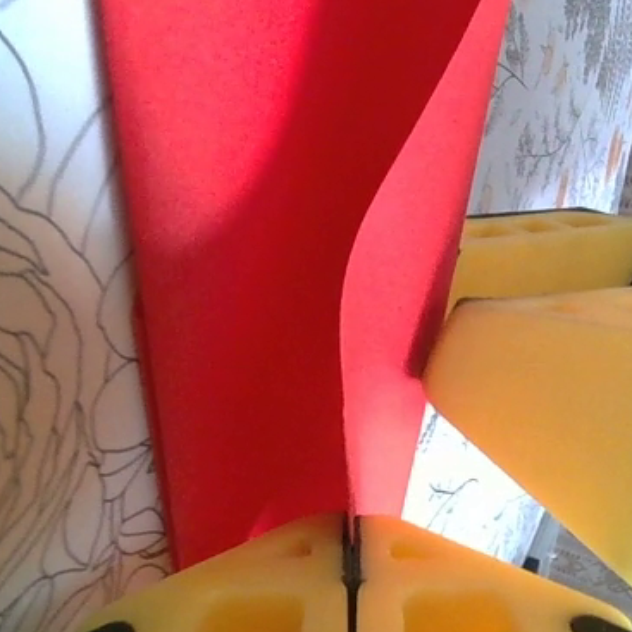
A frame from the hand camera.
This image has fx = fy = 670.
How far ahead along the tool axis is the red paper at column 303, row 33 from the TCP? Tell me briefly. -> Still 12 millimeters.
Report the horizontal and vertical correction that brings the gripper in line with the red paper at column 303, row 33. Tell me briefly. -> It needs 6 millimeters to the left and 66 millimeters up.
